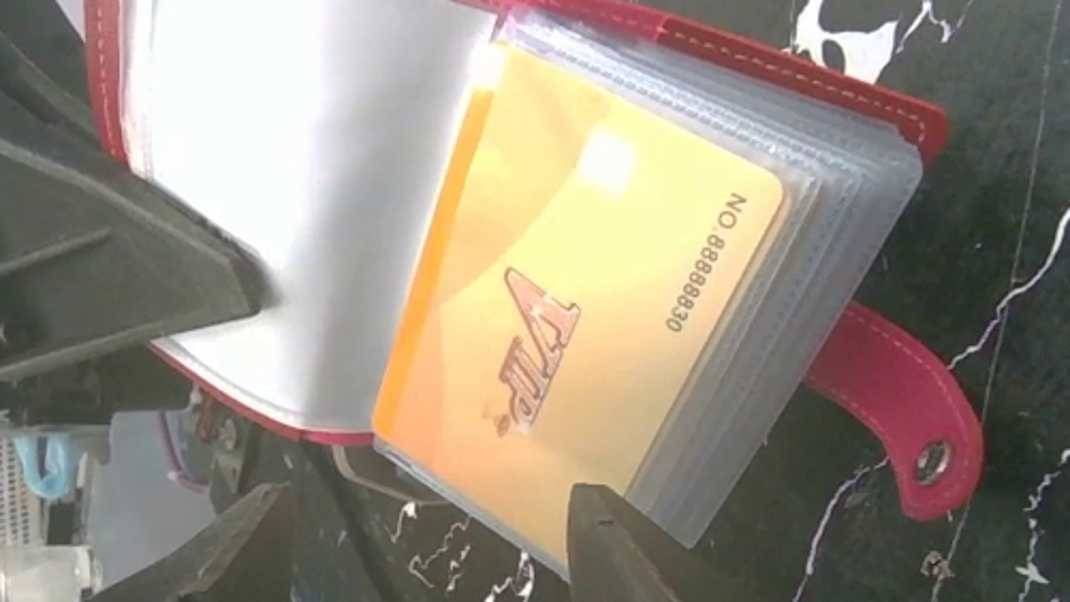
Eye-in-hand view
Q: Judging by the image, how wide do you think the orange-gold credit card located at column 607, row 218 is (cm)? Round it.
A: Around 5 centimetres, I'd say.
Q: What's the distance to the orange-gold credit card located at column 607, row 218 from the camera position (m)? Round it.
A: About 0.15 metres.
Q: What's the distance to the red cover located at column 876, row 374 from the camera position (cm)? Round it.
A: It's 17 centimetres away.
